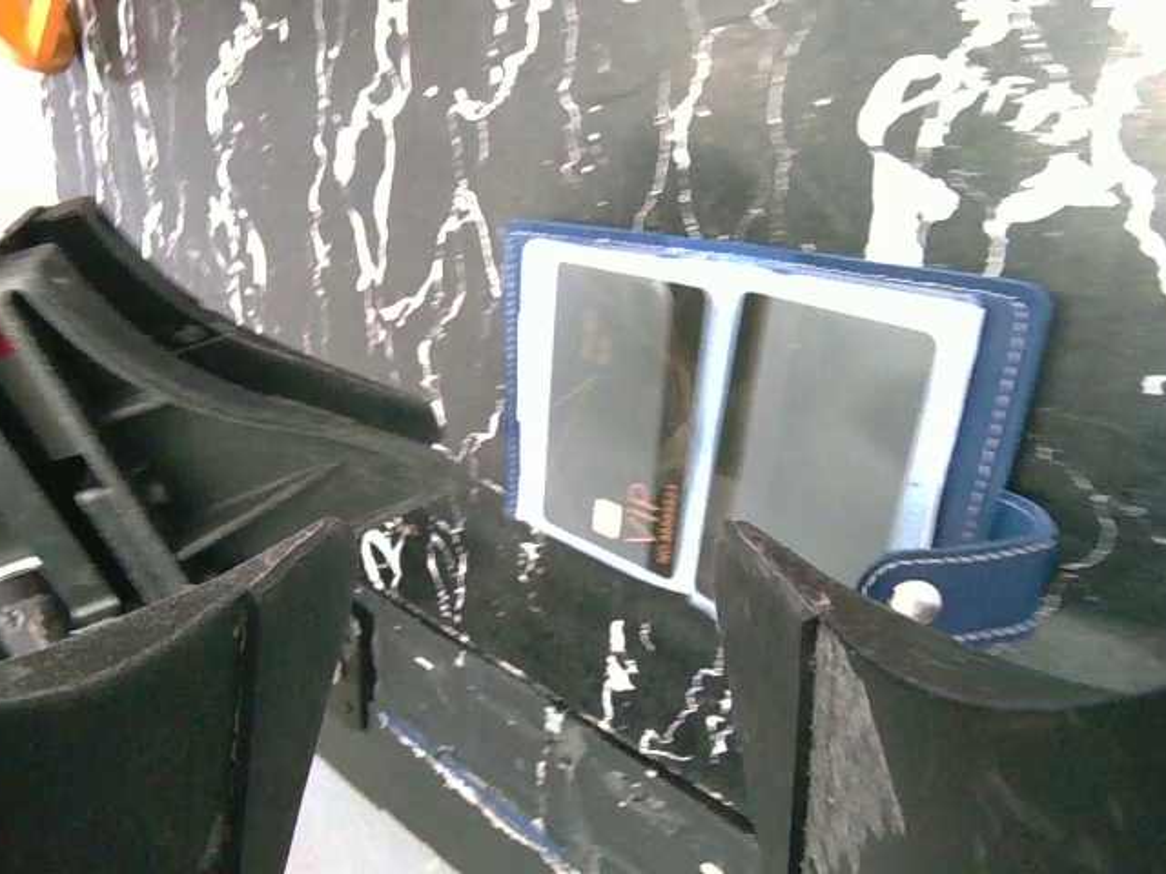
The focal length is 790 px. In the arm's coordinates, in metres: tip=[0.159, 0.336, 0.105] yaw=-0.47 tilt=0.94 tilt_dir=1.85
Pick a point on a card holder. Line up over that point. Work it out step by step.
Card holder: at (968, 583)
Going straight down, the gripper lands at: (748, 457)
Error right in the image ~ 0.061 m
Error up in the image ~ -0.012 m
Image right, in the arm's axes = (cos(yaw), sin(yaw)) = (cos(-0.47), sin(-0.47)) = (0.892, -0.453)
Image up, in the arm's axes = (-sin(yaw), cos(yaw)) = (0.453, 0.892)
Move = error right * image right + error up * image up = 0.061 * (0.892, -0.453) + (-0.012) * (0.453, 0.892) = (0.049, -0.038) m
Goal = tip + move = (0.159, 0.336) + (0.049, -0.038) = (0.208, 0.298) m
Length of the move = sqrt(0.049**2 + (-0.038)**2) = 0.062 m
Already lined up (within 0.02 m)? 0.062 >= 0.02, so no
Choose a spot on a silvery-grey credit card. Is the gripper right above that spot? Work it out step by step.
Silvery-grey credit card: at (629, 319)
Going straight down, the gripper lands at: (748, 457)
Error right in the image ~ -0.038 m
Error up in the image ~ 0.035 m
Image right, in the arm's axes = (cos(yaw), sin(yaw)) = (cos(-0.47), sin(-0.47)) = (0.892, -0.453)
Image up, in the arm's axes = (-sin(yaw), cos(yaw)) = (0.453, 0.892)
Move = error right * image right + error up * image up = -0.038 * (0.892, -0.453) + 0.035 * (0.453, 0.892) = (-0.018, 0.048) m
Goal = tip + move = (0.159, 0.336) + (-0.018, 0.048) = (0.141, 0.384) m
Length of the move = sqrt((-0.018)**2 + 0.048**2) = 0.051 m
Lined up (within 0.02 m)? 0.051 >= 0.02, so no
